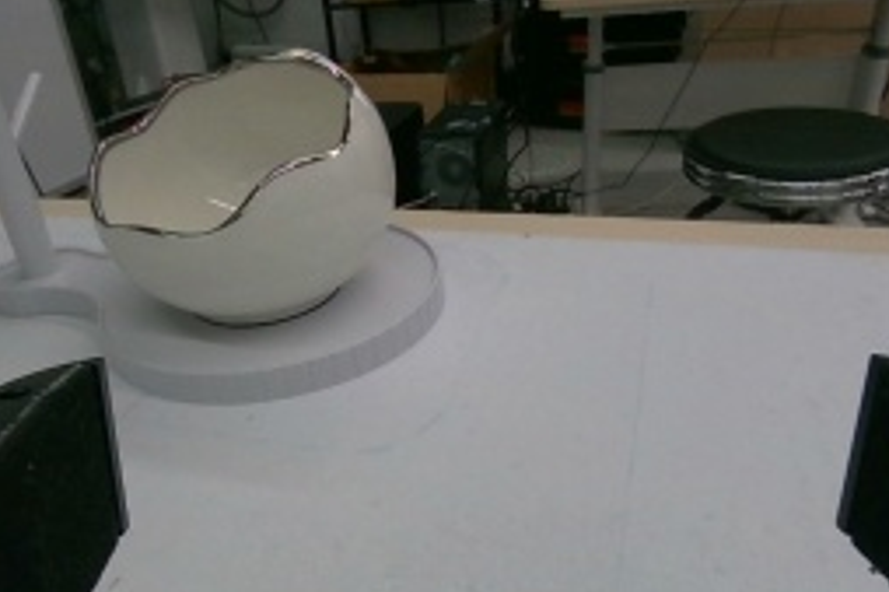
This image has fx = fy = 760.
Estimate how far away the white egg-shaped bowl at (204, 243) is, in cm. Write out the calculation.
Actual span ~ 12.4 cm
Opposite edges: (105, 242), (391, 147)
Apparent span = sqrt((391 - 105)**2 + (242 - 147)**2) = 301 px
Depth = focal length * actual span / apparent span = 760 * 12.4 / 301 = 31.3 cm
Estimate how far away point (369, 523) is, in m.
0.25
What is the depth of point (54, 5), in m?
2.33
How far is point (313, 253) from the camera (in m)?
0.30
